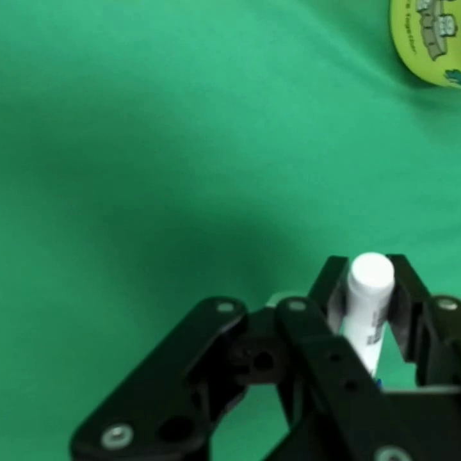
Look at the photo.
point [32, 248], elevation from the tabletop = 0.0 centimetres
